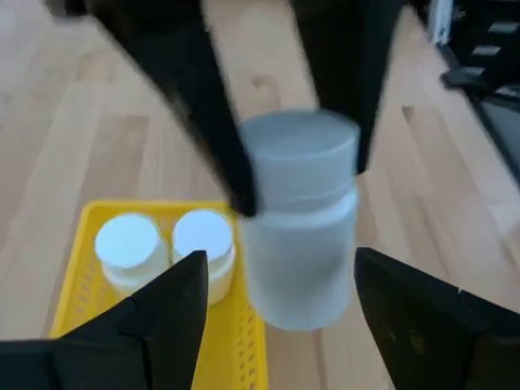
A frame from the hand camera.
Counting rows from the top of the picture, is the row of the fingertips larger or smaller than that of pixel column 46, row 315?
smaller
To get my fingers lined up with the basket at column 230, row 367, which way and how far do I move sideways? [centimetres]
2.1 centimetres to the left
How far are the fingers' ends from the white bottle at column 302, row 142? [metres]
0.037 metres
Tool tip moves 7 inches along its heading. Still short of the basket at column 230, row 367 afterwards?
no
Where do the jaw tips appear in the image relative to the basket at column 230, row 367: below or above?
above
